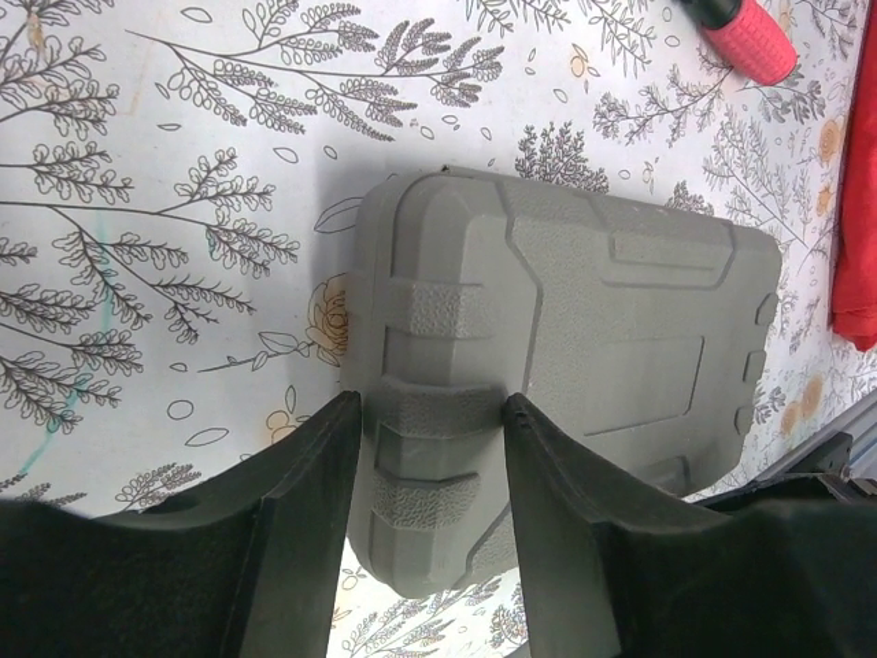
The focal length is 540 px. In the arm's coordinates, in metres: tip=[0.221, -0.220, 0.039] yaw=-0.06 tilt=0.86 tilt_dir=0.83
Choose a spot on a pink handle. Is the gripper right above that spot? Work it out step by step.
Pink handle: pixel (750, 41)
Going straight down, the gripper lands at: (427, 402)
Error right in the image ≈ 0.188 m
Error up in the image ≈ 0.124 m
Image right, in the arm's axes = (cos(yaw), sin(yaw)) = (cos(-0.06), sin(-0.06)) = (0.998, -0.060)
Image up, in the arm's axes = (-sin(yaw), cos(yaw)) = (0.060, 0.998)
Move = error right * image right + error up * image up = 0.188 * (0.998, -0.060) + 0.124 * (0.060, 0.998) = (0.195, 0.112) m
New position = tip + move = (0.221, -0.220) + (0.195, 0.112) = (0.416, -0.108) m
Length of the move = sqrt(0.195^2 + 0.112^2) = 0.225 m
Lined up (within 0.02 m)? 0.225 >= 0.02, so no
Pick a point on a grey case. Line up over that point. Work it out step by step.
Grey case: pixel (622, 311)
Going straight down, the gripper lands at: (427, 402)
Error right in the image ≈ 0.064 m
Error up in the image ≈ 0.020 m
Image right, in the arm's axes = (cos(yaw), sin(yaw)) = (cos(-0.06), sin(-0.06)) = (0.998, -0.060)
Image up, in the arm's axes = (-sin(yaw), cos(yaw)) = (0.060, 0.998)
Move = error right * image right + error up * image up = 0.064 * (0.998, -0.060) + 0.020 * (0.060, 0.998) = (0.065, 0.016) m
New position = tip + move = (0.221, -0.220) + (0.065, 0.016) = (0.286, -0.204) m
Length of the move = sqrt(0.065^2 + 0.016^2) = 0.067 m
Lined up already (within 0.02 m)? 0.067 >= 0.02, so no
